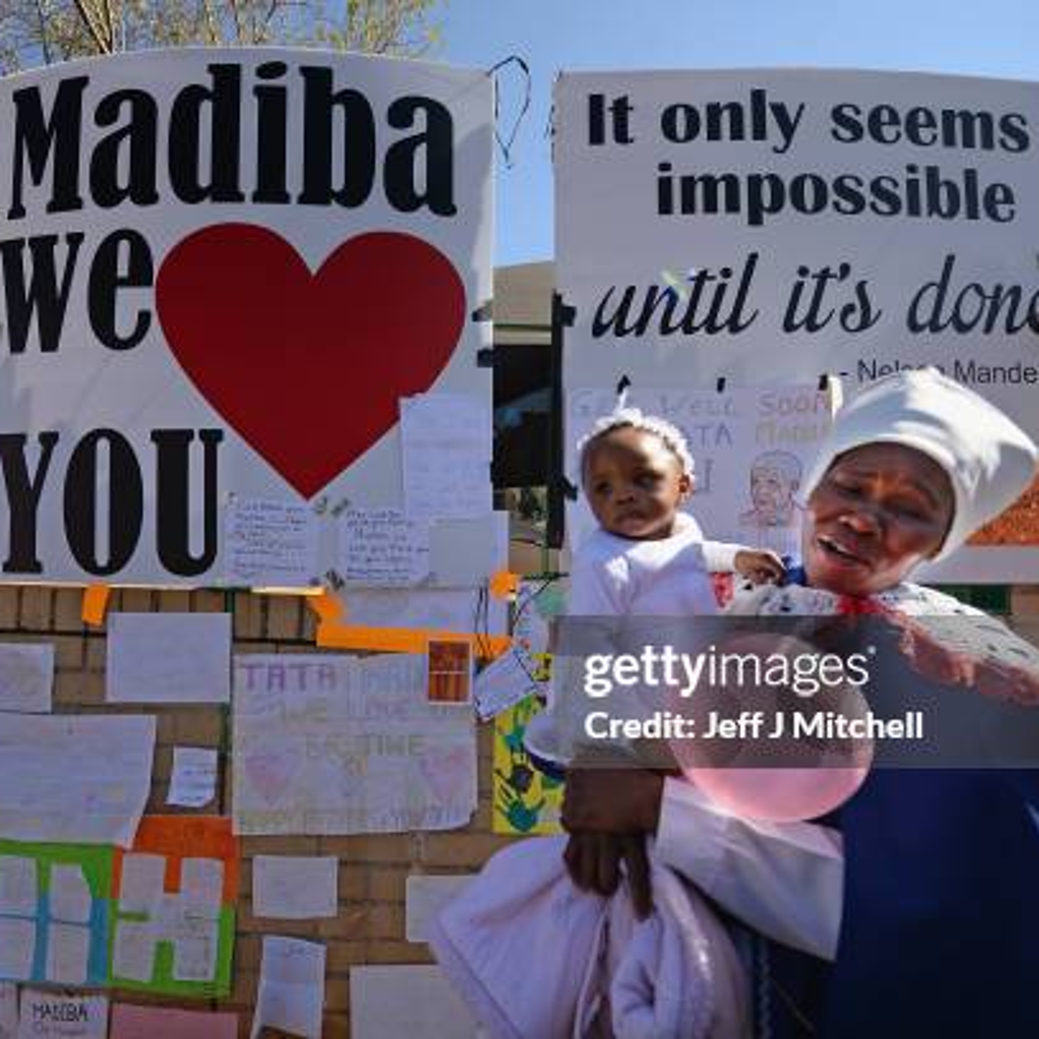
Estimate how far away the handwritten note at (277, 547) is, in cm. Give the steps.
Endpoints: (222, 541), (321, 541)
Physical size ≈ 32.2 cm
Size in pixels = 321 − 222 = 99 px
Focal length ≈ 930 px
Depth = focal length × physical size ÷ size in pixels = 930 × 32.2 ÷ 99 = 302.5 cm
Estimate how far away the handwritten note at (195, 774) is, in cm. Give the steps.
Endpoints: (192, 747), (192, 809)
Physical size ≈ 20.1 cm
Size in pixels = 809 − 747 = 62 px
Depth = focal length × physical size ÷ size in pixels = 930 × 20.1 ÷ 62 = 301.5 cm
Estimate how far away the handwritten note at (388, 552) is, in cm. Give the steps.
Endpoints: (337, 546), (430, 546)
Physical size ≈ 30.0 cm
Size in pixels = 430 − 337 = 93 px
Depth = focal length × physical size ÷ size in pixels = 930 × 30.0 ÷ 93 = 300.0 cm
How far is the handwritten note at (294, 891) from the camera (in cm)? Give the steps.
Endpoints: (251, 887), (338, 887)
Physical size ≈ 27.8 cm
Size in pixels = 338 − 251 = 87 px
Depth = focal length × physical size ÷ size in pixels = 930 × 27.8 ÷ 87 = 297.2 cm
